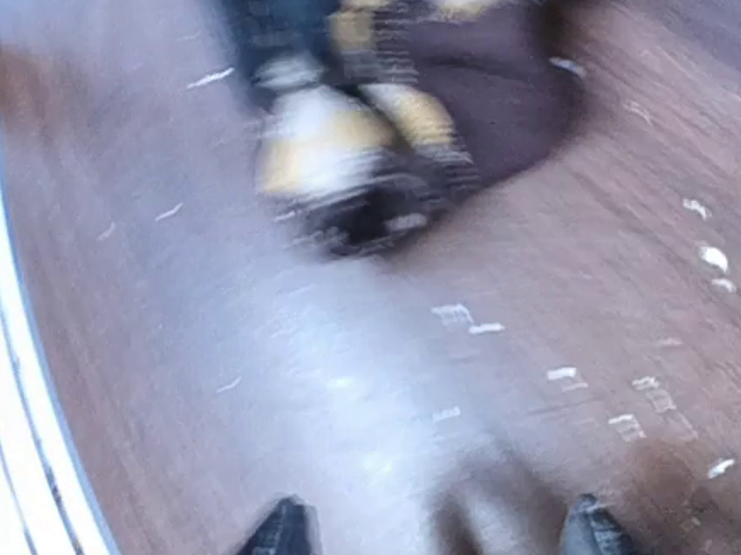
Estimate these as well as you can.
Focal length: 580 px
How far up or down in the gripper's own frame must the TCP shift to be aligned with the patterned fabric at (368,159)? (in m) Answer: 0.049 up
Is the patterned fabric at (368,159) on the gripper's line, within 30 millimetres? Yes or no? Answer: No.
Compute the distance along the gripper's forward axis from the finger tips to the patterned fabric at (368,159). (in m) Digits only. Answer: 0.054
